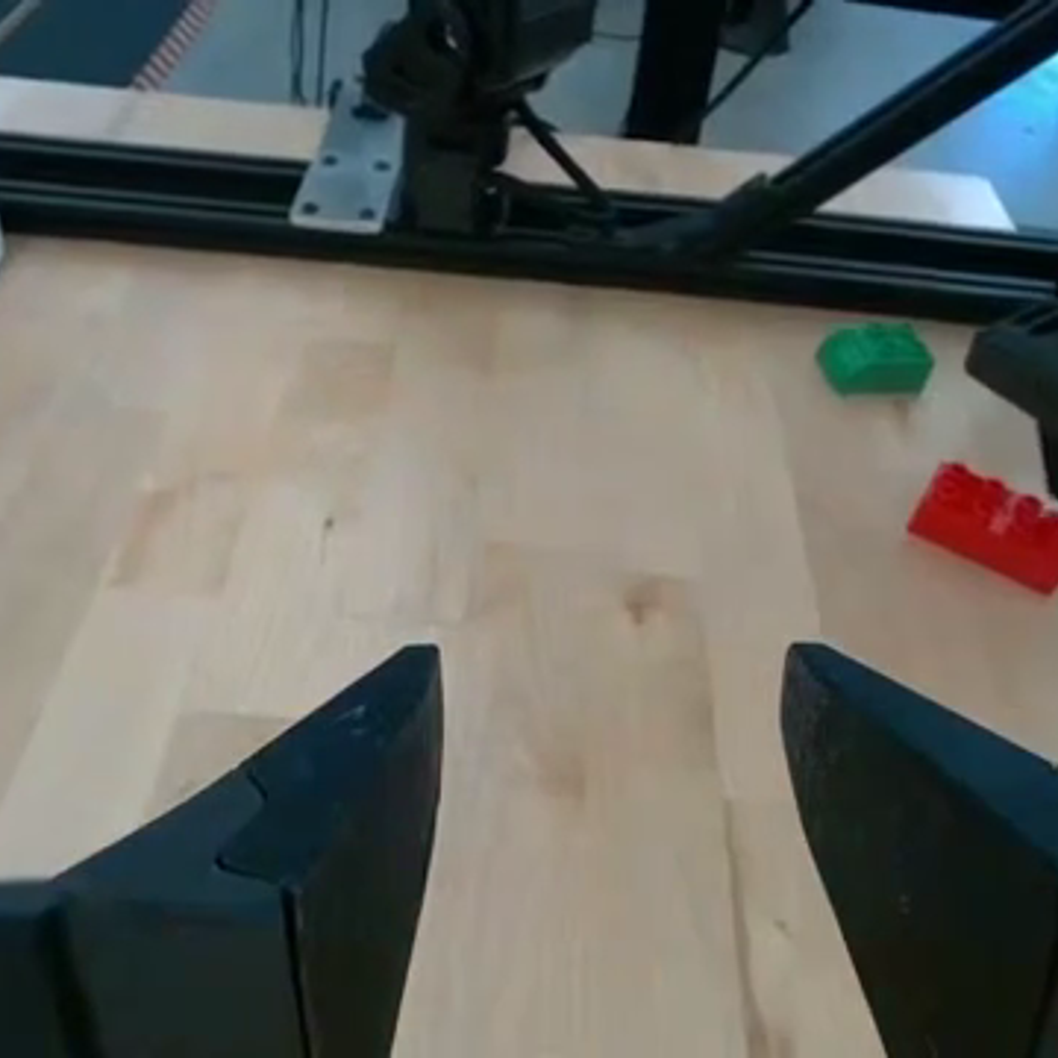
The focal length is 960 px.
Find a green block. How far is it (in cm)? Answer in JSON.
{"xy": [877, 360], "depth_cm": 46.6}
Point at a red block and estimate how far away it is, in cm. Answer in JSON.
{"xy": [994, 527], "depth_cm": 39.3}
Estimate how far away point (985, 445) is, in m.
0.46
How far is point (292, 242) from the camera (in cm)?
50.6
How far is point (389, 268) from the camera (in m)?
0.51
